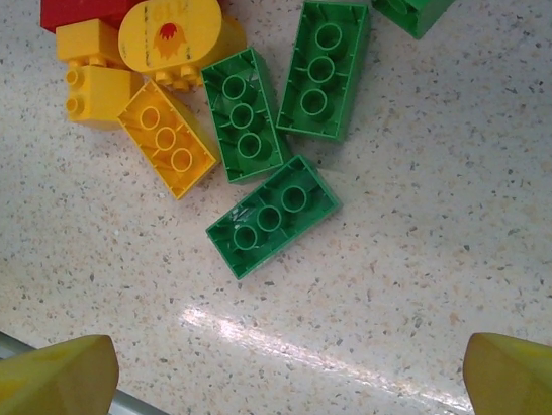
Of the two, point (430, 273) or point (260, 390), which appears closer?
point (430, 273)

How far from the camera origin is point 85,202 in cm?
26.3

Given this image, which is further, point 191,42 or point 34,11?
point 34,11

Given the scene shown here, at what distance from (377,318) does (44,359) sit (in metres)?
0.16

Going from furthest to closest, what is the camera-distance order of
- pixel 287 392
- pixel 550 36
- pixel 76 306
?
pixel 76 306 → pixel 287 392 → pixel 550 36

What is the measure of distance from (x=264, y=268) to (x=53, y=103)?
0.19m

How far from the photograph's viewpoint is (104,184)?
0.26 m

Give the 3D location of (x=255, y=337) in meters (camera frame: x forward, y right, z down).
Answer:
(0.222, -0.012, 0.073)

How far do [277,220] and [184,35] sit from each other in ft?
0.35

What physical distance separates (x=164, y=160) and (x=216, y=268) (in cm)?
6.9

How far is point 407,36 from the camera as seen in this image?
0.20 meters

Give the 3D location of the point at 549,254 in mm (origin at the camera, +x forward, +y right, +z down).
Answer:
(175, 124, 21)

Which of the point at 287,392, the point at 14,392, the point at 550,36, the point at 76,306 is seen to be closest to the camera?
the point at 14,392

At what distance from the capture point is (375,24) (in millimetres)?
202

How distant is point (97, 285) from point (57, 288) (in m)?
0.04

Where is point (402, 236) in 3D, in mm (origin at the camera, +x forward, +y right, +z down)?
(196, 63, 14)

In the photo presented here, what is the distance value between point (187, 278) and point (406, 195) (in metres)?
0.13

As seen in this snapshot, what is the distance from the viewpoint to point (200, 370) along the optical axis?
23.3cm

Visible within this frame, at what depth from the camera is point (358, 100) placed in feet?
0.67

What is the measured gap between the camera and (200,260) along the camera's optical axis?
23.4 centimetres

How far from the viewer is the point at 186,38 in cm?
20.3

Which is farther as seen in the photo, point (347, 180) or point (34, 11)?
point (34, 11)

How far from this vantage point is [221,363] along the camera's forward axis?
8.99 inches
